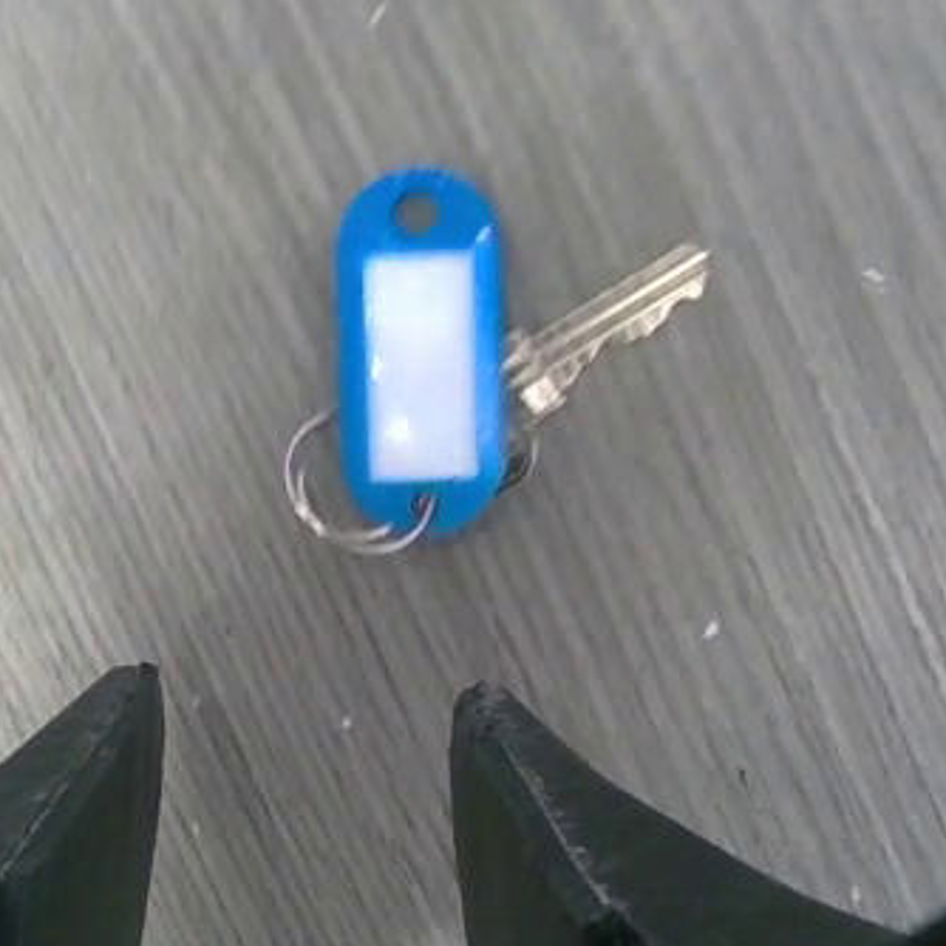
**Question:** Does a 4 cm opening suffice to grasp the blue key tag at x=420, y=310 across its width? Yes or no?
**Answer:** yes

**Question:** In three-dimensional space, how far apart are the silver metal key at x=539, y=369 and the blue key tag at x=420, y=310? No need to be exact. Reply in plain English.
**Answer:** The silver metal key at x=539, y=369 and the blue key tag at x=420, y=310 sit about 2 cm from each other.

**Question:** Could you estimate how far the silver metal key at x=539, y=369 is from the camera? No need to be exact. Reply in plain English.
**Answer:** The scene depth at the silver metal key at x=539, y=369 is 17 cm.

